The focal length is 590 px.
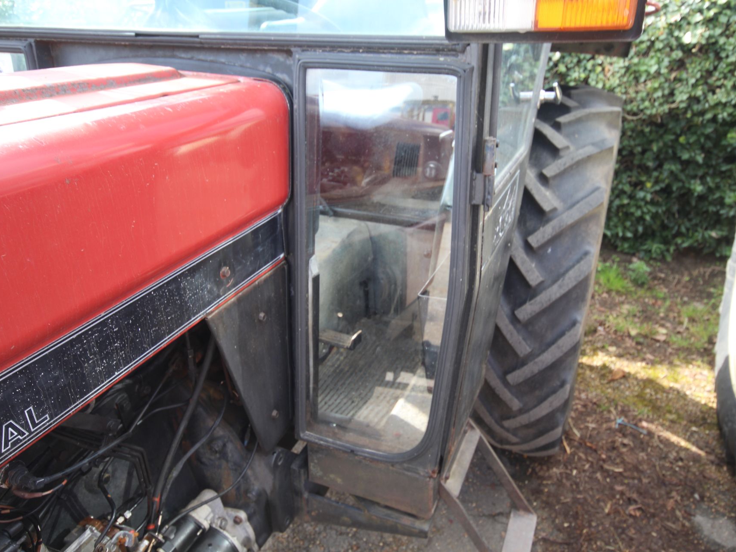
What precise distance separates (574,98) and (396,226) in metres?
1.20

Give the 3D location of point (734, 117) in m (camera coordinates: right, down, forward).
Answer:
(2.13, -0.92, 3.41)

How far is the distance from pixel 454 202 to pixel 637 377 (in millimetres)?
2033

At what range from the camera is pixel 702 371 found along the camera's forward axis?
281 centimetres

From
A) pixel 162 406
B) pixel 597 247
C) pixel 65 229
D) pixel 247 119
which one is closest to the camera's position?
pixel 65 229

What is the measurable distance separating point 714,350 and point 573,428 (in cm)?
106

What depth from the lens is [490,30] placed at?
80 cm

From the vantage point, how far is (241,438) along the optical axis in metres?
1.47

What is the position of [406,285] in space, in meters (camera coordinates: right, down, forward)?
(0.09, 0.02, 1.40)

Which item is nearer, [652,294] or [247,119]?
[247,119]

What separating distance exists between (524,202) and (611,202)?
245 centimetres

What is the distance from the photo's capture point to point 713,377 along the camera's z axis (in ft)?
8.97

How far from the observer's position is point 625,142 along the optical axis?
377cm

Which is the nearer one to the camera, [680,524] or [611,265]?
[680,524]

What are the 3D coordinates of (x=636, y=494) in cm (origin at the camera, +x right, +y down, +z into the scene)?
(97, 79, 214)

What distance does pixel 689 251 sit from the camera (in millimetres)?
3878

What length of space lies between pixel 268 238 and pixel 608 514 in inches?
63.1

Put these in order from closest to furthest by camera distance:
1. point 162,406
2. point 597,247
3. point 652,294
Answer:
point 162,406, point 597,247, point 652,294

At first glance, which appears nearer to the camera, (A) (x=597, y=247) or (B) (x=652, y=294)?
(A) (x=597, y=247)

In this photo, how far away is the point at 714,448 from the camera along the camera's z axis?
233 cm

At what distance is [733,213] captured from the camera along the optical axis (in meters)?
3.59

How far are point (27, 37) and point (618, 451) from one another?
2.37m

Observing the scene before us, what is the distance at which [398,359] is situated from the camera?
1.45 m
